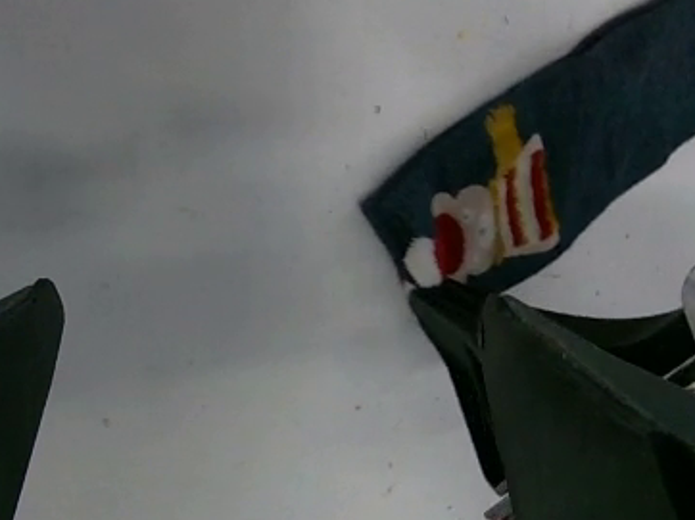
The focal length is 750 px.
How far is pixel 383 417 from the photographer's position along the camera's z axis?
1.079 ft

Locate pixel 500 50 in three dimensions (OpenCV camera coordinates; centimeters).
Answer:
(5.8, -8.0, 28.8)

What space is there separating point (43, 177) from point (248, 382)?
11.1 cm

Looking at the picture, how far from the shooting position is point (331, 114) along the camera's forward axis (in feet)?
0.84

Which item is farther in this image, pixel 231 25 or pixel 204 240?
pixel 204 240

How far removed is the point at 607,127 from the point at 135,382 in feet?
0.71

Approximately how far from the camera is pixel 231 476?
293mm

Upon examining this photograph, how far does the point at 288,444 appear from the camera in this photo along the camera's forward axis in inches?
11.95

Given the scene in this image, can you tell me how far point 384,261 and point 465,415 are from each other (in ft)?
0.21

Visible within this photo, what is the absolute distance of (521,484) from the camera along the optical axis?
12.8 cm

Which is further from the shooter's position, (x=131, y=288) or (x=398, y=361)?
(x=398, y=361)

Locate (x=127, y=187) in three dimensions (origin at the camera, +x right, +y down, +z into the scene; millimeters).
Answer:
(-67, -22, 224)

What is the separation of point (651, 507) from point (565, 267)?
291 mm

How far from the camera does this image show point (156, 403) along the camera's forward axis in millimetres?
260

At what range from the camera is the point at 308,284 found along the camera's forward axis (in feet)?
0.91

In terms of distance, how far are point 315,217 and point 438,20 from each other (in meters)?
0.08

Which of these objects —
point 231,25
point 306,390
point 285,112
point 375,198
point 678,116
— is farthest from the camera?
point 678,116

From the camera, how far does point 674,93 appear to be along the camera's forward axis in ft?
1.13

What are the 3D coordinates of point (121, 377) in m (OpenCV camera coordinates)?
(-0.075, 0.039, 0.248)

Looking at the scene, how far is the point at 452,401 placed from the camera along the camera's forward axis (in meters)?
0.35

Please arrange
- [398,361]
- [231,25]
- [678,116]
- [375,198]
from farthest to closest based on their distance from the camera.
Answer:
[678,116] > [398,361] > [375,198] > [231,25]

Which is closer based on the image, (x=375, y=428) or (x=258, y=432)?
(x=258, y=432)

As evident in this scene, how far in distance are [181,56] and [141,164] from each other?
3.5 cm
